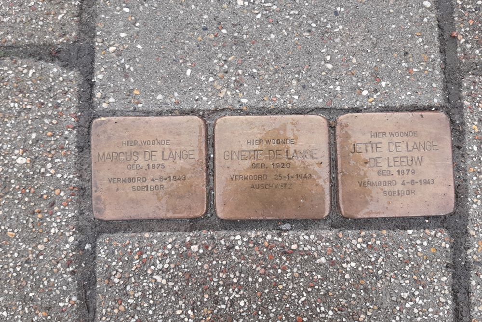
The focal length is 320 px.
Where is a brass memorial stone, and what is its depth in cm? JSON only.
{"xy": [394, 165], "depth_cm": 26.8}
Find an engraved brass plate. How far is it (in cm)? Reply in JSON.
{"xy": [272, 167], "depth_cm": 26.9}
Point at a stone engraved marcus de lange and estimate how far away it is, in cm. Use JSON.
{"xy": [148, 167], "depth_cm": 27.1}
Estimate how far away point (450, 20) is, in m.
0.28
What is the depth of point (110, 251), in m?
0.28
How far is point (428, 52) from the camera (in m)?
0.28
